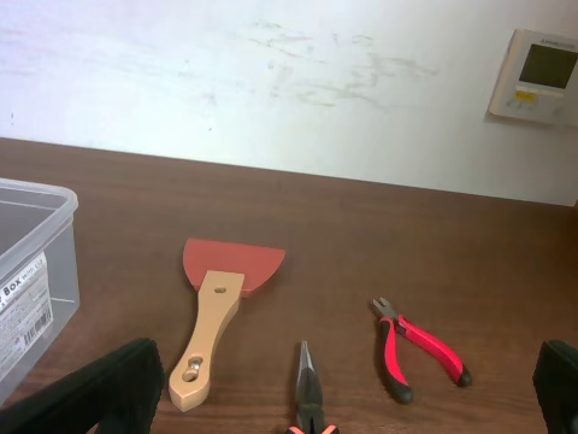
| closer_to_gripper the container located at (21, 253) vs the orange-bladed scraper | The container |
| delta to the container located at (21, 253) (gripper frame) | 18.7 cm to the left / 4.0 cm down / 11.9 cm forward |
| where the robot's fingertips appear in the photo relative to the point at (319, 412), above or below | Above |
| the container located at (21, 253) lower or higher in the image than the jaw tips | Higher |
